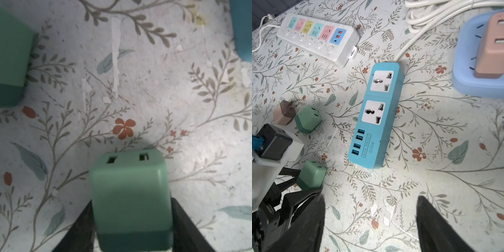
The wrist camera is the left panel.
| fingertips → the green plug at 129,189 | 0.032 m. |
